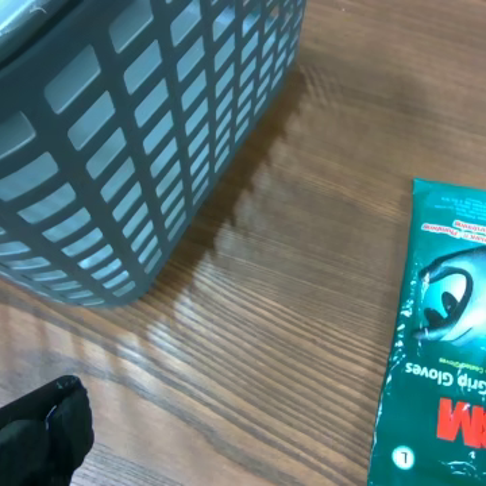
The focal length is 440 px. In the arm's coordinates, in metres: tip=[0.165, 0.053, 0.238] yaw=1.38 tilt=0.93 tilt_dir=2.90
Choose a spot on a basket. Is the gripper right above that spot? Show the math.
Basket: at (58, 130)
Spot straight below the gripper: (277, 447)
Offset right in the picture ≈ -0.090 m
Offset up in the picture ≈ 0.100 m
Picture right, in the arm's axes = (cos(yaw), sin(yaw)) = (cos(1.38), sin(1.38)) = (0.190, 0.982)
Picture up, in the arm's axes = (-sin(yaw), cos(yaw)) = (-0.982, 0.190)
Move = offset right * picture right + offset up * picture up = -0.090 * (0.190, 0.982) + 0.100 * (-0.982, 0.190) = (-0.115, -0.069) m
Target = tip + move = (0.165, 0.053) + (-0.115, -0.069) = (0.050, -0.016) m
Length of the move = sqrt((-0.115)^2 + (-0.069)^2) = 0.134 m
Lined up (within 0.02 m)? 0.134 >= 0.02, so no
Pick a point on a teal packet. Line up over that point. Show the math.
Teal packet: at (471, 338)
Spot straight below the gripper: (277, 447)
Offset right in the picture ≈ 0.154 m
Offset up in the picture ≈ 0.081 m
Picture right, in the arm's axes = (cos(yaw), sin(yaw)) = (cos(1.38), sin(1.38)) = (0.190, 0.982)
Picture up, in the arm's axes = (-sin(yaw), cos(yaw)) = (-0.982, 0.190)
Move = offset right * picture right + offset up * picture up = 0.154 * (0.190, 0.982) + 0.081 * (-0.982, 0.190) = (-0.050, 0.167) m
Target = tip + move = (0.165, 0.053) + (-0.050, 0.167) = (0.115, 0.220) m
Length of the move = sqrt((-0.050)^2 + 0.167^2) = 0.174 m
Lined up before the move (within 0.02 m)? 0.174 >= 0.02, so no
